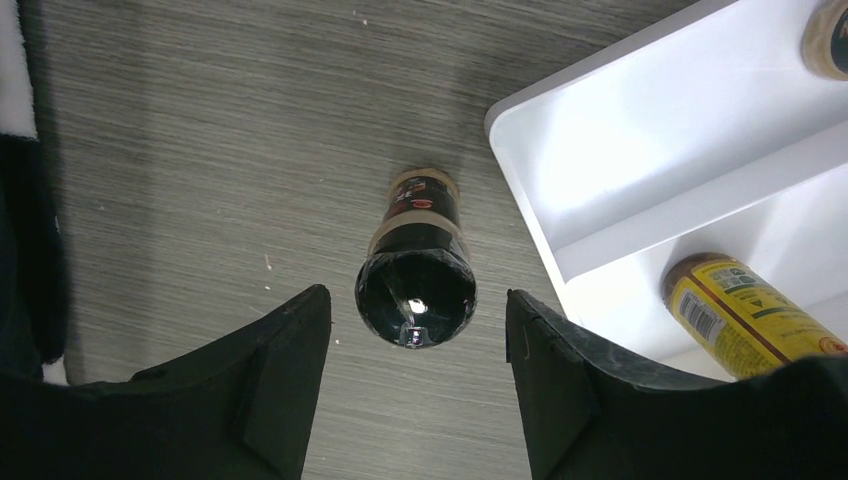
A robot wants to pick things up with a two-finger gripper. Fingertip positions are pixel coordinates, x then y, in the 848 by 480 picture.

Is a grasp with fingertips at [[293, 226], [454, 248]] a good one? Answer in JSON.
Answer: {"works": false, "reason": "finger_hits_object"}

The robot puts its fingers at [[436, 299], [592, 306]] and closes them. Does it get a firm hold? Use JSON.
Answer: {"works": false, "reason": "finger_hits_object"}

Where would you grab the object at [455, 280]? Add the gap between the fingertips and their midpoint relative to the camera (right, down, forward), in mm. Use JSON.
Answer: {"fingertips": [[343, 248], [501, 271]], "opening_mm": 62, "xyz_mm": [0, 7, 169]}

